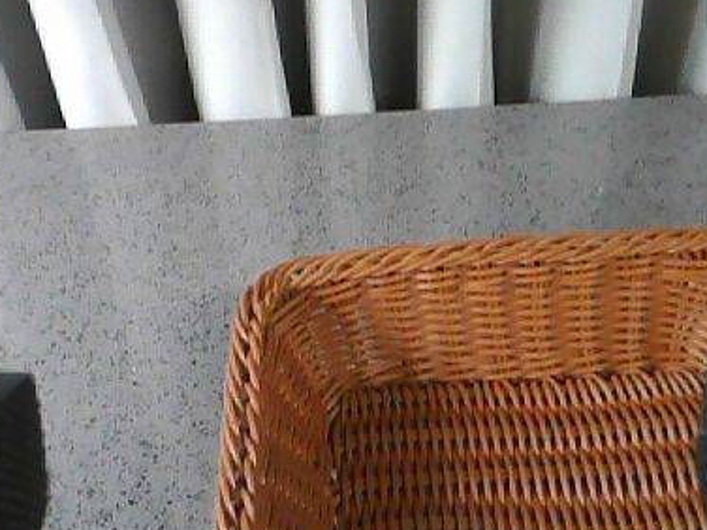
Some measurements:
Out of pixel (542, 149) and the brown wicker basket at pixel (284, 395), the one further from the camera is pixel (542, 149).
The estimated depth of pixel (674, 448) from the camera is 39.3cm.
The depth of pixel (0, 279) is 51.4cm.
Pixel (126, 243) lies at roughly 52.9cm from the camera.
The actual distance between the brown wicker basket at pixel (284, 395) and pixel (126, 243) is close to 18.2cm.
